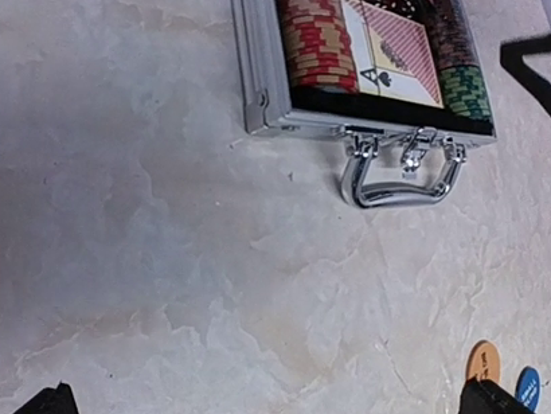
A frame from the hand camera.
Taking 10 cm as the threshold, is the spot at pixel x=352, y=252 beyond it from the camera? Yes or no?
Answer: yes
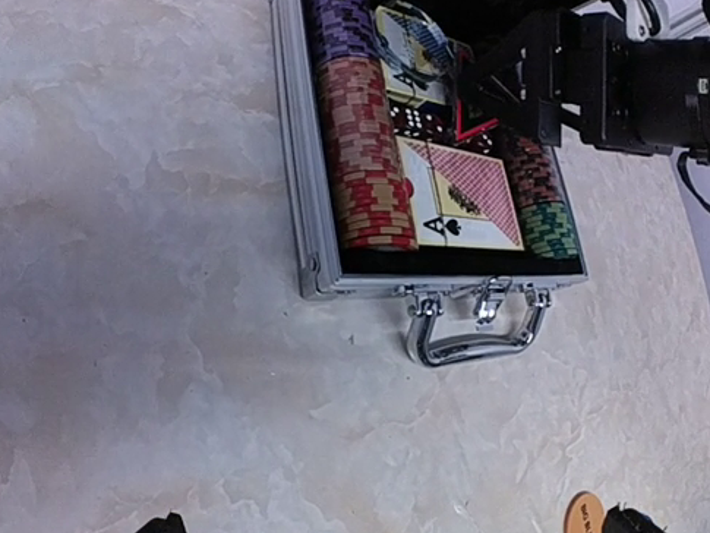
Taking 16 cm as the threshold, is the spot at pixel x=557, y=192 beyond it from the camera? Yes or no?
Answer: yes
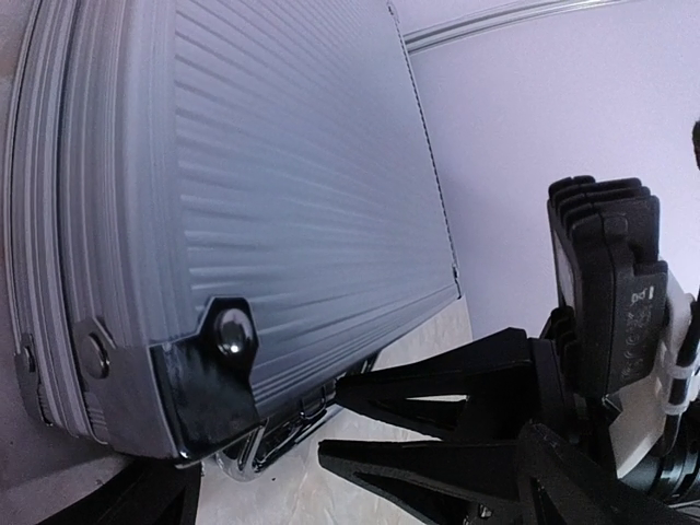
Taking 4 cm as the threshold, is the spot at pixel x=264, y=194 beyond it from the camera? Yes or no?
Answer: yes
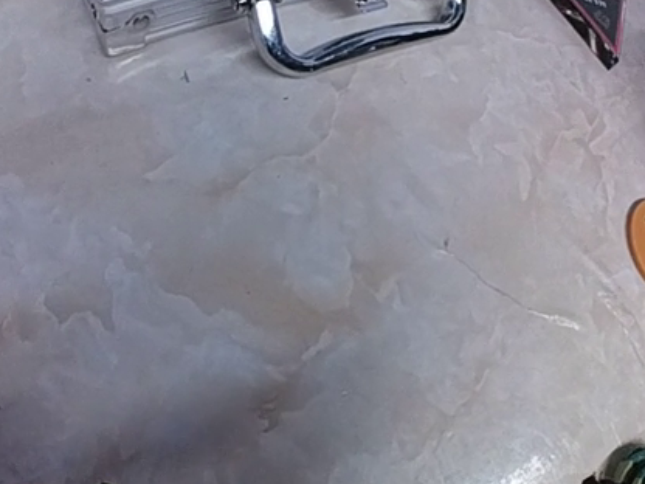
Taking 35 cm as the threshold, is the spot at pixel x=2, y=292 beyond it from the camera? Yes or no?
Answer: no
